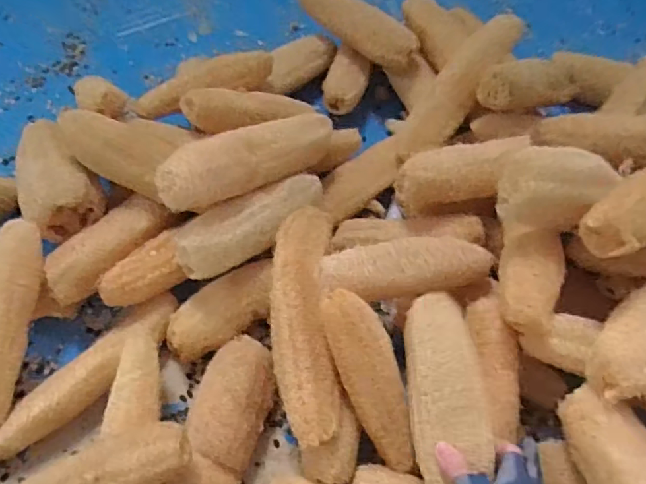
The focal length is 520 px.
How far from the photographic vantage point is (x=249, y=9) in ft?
3.265

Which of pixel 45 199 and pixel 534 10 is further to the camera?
pixel 534 10

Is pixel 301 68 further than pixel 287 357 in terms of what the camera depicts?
Yes

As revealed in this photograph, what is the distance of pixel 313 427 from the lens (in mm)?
525

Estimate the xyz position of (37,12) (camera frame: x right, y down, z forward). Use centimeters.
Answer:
(-54.9, -44.3, 97.5)

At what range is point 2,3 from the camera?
0.971m

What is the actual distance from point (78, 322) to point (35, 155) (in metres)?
0.229

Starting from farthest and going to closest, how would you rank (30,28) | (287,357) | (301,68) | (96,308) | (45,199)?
(30,28) → (301,68) → (96,308) → (45,199) → (287,357)

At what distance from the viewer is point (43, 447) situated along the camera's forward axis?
0.597 meters

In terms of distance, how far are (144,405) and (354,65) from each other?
1.955ft

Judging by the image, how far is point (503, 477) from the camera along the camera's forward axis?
488 millimetres

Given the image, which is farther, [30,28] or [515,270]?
[30,28]

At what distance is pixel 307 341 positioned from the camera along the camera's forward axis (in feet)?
1.824

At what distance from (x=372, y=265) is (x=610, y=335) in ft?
0.778

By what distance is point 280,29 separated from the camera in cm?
97.8

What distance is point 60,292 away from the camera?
23.62 inches

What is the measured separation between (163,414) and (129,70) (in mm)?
622

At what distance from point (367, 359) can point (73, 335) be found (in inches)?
15.67

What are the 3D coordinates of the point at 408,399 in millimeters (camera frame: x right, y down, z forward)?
(88, 163, 547)

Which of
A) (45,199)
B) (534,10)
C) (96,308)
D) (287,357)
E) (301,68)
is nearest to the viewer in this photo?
(287,357)

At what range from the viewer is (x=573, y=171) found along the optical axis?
21.44 inches

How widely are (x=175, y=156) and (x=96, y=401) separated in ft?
0.997

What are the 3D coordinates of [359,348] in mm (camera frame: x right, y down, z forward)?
(35, 105, 521)
